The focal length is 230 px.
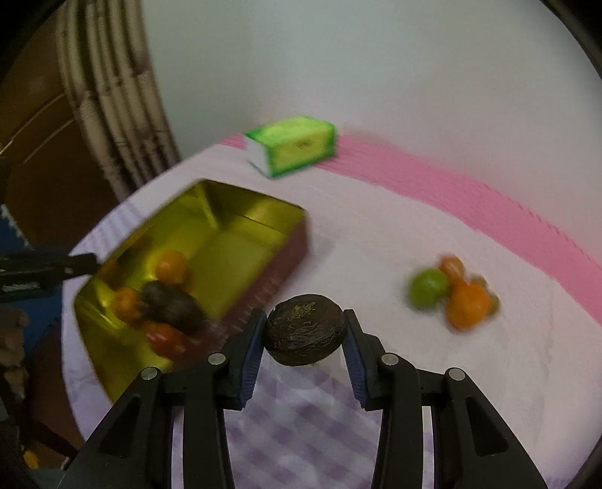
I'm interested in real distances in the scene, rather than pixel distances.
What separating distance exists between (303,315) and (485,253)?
0.803 feet

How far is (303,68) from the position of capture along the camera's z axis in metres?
0.372

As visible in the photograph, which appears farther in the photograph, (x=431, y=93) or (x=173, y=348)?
(x=431, y=93)

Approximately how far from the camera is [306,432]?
0.417 ft

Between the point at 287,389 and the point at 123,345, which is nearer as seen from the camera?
the point at 287,389

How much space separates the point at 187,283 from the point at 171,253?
35mm

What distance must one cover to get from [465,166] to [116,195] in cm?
126.8

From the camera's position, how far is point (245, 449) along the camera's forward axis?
0.119 m

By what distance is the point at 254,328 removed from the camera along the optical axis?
9.7cm

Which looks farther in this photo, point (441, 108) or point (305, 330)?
point (441, 108)

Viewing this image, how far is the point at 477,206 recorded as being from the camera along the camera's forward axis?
0.266 metres

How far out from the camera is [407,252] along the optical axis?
224mm

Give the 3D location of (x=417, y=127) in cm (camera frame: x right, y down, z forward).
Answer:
(20.5, -22.7, 32.8)

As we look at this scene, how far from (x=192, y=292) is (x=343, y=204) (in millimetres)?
204

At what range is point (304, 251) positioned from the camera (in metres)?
0.220

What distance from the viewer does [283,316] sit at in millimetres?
103

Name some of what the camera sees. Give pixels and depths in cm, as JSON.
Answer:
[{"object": "green fruit", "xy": [429, 288], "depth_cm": 16.3}, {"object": "bench", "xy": [376, 241], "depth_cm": 23.8}, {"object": "green tissue box", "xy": [297, 147], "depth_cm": 32.5}, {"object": "gold tin tray", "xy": [241, 222], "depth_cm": 27.4}, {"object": "dark wrinkled fruit", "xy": [304, 330], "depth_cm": 9.7}, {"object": "orange", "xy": [468, 305], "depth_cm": 14.7}]

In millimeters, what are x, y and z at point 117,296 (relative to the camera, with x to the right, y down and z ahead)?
(-189, 42, 180)
